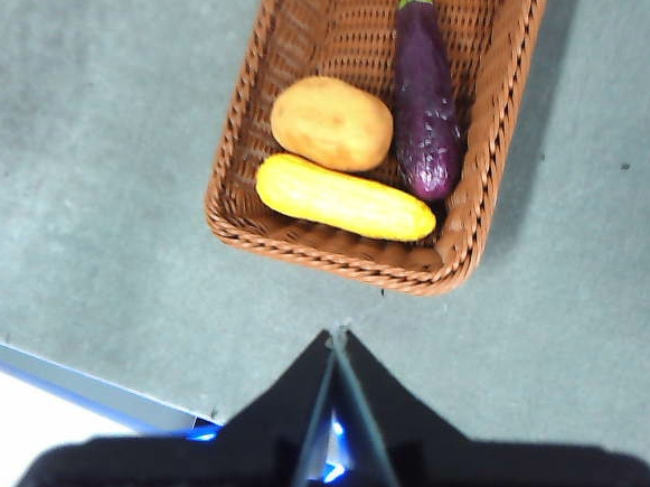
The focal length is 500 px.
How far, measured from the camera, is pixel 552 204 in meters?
0.348

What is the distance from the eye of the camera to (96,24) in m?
0.492

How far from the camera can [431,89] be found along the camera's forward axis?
33.2 centimetres

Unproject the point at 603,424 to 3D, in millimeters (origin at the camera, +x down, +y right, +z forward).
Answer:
(117, 179, 321)

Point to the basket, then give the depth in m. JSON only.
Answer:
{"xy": [311, 237], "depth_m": 0.351}

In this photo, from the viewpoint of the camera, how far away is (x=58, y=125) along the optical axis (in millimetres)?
489

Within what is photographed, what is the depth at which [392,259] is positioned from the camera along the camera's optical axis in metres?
0.324

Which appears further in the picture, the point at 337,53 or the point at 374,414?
the point at 337,53

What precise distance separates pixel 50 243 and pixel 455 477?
0.498 metres

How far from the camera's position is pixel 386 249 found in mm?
341

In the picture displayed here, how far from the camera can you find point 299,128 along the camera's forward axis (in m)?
0.338

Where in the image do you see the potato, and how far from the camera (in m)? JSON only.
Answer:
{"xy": [331, 122], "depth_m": 0.328}

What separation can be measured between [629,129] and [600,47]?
6.4cm

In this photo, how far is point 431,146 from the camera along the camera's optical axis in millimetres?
324

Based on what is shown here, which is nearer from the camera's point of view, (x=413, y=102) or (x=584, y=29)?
(x=413, y=102)

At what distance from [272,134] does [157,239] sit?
0.466 ft

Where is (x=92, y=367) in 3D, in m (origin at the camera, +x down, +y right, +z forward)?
(0.107, -0.199, 0.442)

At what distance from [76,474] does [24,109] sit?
0.548 meters

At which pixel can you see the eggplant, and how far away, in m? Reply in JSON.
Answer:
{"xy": [426, 99], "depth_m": 0.331}

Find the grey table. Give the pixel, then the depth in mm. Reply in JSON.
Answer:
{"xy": [99, 143], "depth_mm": 471}
